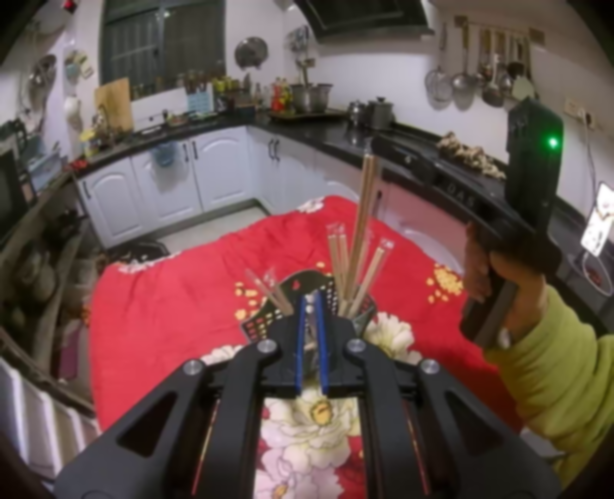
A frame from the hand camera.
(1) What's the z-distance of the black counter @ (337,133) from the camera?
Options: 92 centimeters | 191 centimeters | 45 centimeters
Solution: 92 centimeters
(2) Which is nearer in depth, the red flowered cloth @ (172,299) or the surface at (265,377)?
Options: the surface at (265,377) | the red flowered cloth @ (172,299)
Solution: the surface at (265,377)
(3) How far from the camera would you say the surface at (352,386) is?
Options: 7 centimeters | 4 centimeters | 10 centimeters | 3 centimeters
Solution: 7 centimeters
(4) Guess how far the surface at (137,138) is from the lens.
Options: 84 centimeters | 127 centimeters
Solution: 127 centimeters
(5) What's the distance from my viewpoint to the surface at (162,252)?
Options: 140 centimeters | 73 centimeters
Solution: 140 centimeters
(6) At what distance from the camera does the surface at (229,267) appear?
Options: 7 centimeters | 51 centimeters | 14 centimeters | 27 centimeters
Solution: 51 centimeters
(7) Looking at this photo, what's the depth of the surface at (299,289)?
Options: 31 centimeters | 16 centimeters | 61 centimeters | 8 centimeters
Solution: 31 centimeters
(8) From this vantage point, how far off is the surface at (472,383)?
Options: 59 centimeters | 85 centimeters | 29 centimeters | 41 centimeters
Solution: 29 centimeters
